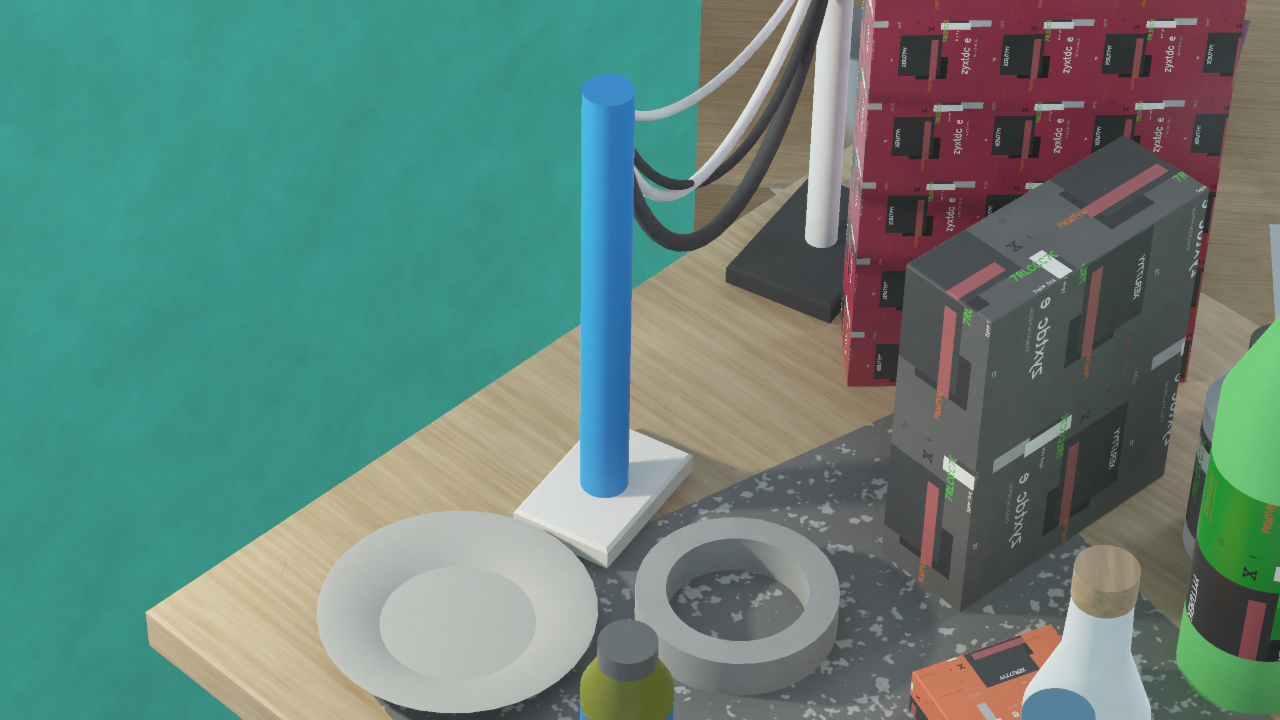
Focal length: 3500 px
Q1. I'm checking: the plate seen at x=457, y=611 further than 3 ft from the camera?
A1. Yes.

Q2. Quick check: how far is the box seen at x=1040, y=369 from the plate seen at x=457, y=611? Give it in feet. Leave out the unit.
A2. 1.1

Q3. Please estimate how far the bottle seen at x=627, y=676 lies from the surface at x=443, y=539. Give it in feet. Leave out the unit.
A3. 0.7

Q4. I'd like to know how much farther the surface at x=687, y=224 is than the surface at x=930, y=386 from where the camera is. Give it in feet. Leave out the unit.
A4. 2.0

